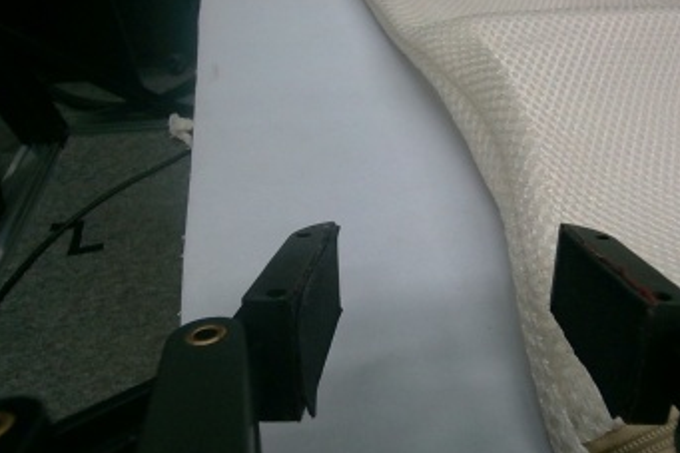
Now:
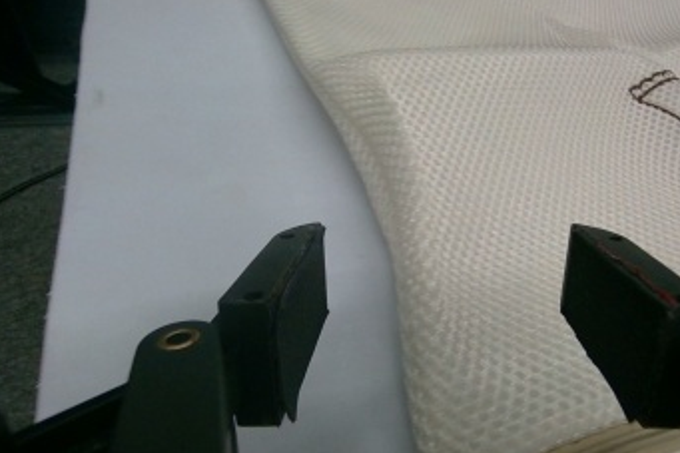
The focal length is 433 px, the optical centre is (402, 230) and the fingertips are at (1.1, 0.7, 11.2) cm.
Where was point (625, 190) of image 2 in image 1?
out of view
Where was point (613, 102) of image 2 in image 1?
out of view
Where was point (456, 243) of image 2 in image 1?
[566, 198]
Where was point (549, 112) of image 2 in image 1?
[656, 73]
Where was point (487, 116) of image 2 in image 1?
[592, 76]
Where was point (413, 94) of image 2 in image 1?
[516, 54]
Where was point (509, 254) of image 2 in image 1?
[621, 211]
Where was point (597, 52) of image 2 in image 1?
out of view
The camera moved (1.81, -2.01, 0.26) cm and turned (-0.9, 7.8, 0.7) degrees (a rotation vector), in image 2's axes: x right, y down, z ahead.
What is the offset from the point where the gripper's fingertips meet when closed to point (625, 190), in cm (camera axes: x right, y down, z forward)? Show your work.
Same point in image 1: out of view, so can't triangulate
Depth by eye ≈ 20.0 cm
Right of the camera = (x − centre x) × depth / focal length = (625 − 402) × 20.0 / 433 = 10.3 cm
Down from the camera = (y − centre y) × depth / focal length = (190 − 230) × 20.0 / 433 = -1.8 cm
From the fingertips = (right, down, depth) − fingertips = (10.3, -1.8, 20.0) − (1.1, 0.7, 11.2) = (9.2, -2.5, 8.8) cm
Between the fingers? no
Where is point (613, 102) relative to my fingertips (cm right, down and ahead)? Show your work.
Same point in image 1: out of view, so can't triangulate
Depth by eye ≈ 22.5 cm
Right of the camera = (x − centre x) × depth / focal length = (613 − 402) × 22.5 / 433 = 11.0 cm
Down from the camera = (y − centre y) × depth / focal length = (102 − 230) × 22.5 / 433 = -6.7 cm
From the fingertips = (right, down, depth) − fingertips = (11.0, -6.7, 22.5) − (1.1, 0.7, 11.2) = (9.9, -7.4, 11.3) cm
Between the fingers? no
